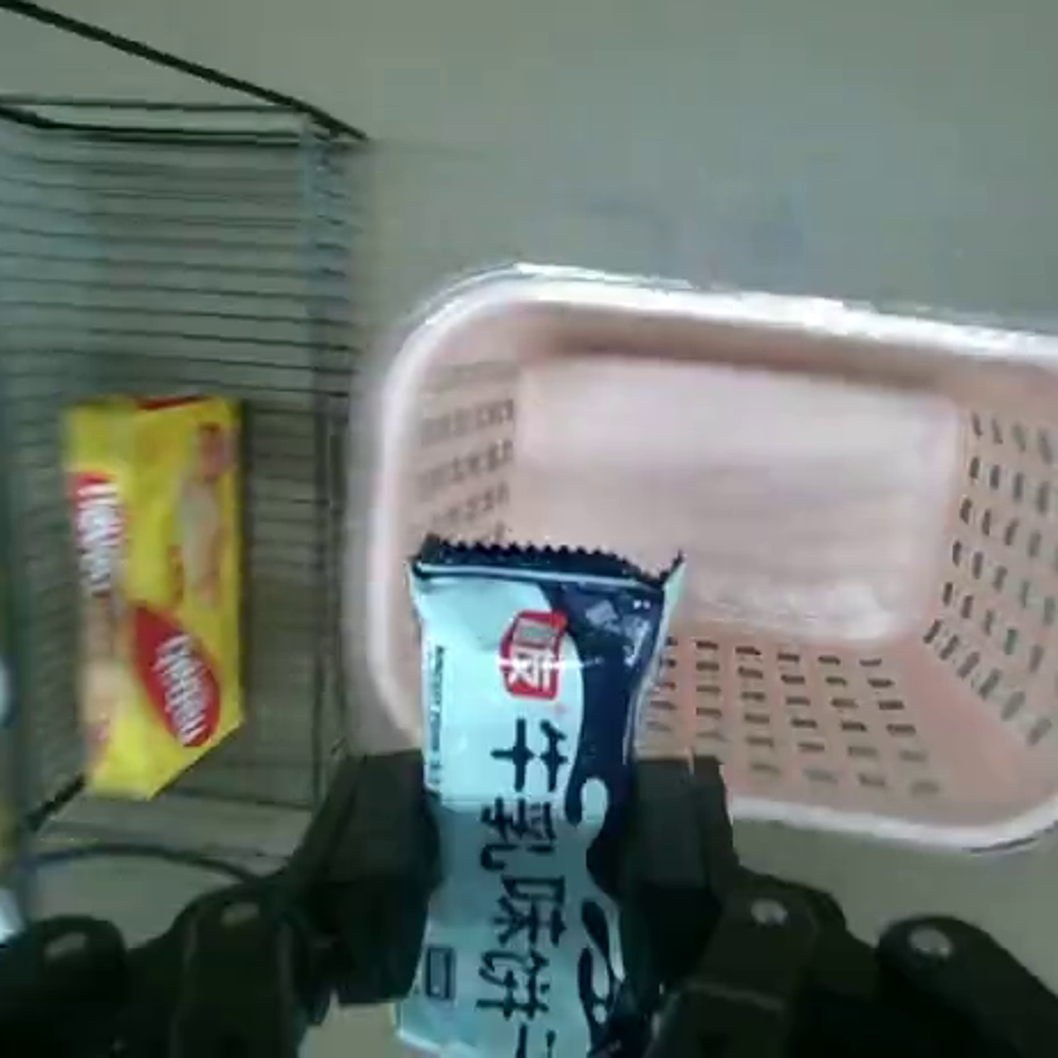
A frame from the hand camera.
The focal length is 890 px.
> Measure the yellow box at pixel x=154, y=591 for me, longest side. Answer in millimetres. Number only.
204
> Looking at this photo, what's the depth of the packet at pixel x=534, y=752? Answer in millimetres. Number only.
119
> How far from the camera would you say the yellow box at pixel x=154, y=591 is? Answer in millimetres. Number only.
446
